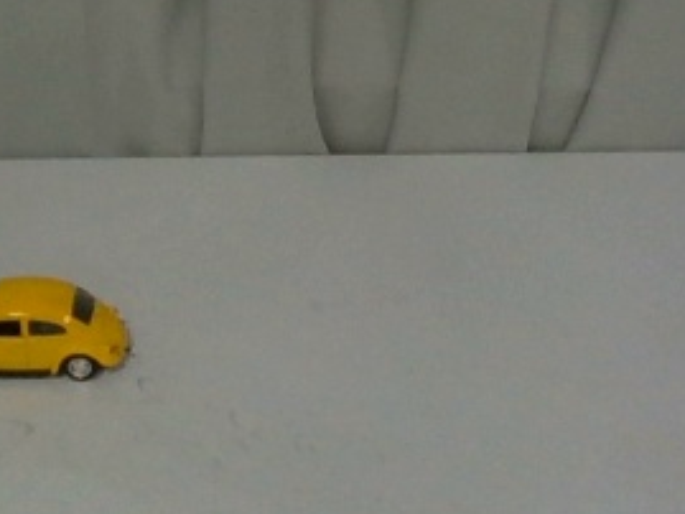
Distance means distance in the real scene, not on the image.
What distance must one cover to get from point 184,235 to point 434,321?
0.518ft

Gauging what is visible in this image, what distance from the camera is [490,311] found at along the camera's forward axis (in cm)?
56.8

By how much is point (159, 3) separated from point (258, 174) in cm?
13.1

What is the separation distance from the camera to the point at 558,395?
51.1 centimetres

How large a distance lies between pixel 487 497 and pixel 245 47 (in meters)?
0.307

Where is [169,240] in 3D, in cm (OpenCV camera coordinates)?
(-10.4, -1.0, 60.2)

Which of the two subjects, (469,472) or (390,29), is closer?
(469,472)

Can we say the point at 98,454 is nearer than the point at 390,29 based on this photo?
Yes

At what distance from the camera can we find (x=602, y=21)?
0.651m

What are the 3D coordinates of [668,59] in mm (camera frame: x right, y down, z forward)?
(199, -124, 661)

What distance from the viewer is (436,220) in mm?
636

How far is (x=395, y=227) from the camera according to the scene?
0.628 m

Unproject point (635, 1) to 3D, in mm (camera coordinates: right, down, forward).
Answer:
(173, -154, 635)

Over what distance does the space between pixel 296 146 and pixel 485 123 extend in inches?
4.86

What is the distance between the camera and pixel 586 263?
620mm

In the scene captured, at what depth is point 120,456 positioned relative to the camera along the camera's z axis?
44.9 cm

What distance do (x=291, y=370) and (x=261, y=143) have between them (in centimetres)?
20.3

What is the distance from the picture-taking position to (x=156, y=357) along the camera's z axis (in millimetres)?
508

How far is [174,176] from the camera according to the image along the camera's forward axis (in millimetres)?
659

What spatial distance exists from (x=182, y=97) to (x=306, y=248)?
4.93 inches
